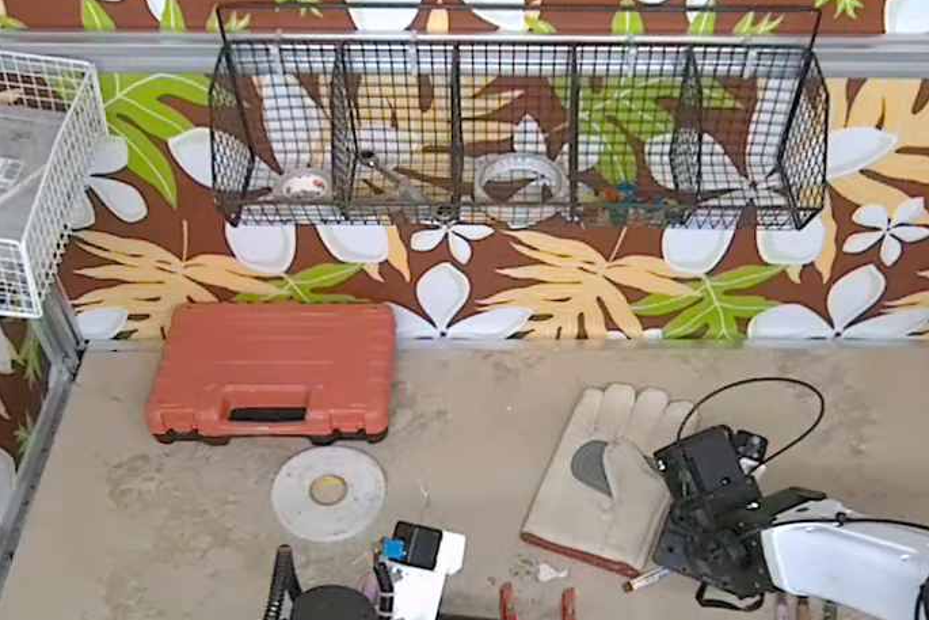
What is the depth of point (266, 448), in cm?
113.8
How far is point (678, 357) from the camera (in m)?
1.224
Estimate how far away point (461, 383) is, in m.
1.197
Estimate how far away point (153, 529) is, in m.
1.063
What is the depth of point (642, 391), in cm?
116.3
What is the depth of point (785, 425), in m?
1.151
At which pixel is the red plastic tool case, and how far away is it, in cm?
(220, 372), 112.9 cm
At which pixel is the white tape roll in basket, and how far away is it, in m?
(520, 182), 1.100 m
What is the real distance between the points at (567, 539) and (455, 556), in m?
0.321
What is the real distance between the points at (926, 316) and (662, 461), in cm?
58.7
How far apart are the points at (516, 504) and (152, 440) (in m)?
0.416
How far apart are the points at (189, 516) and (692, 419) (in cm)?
56.4
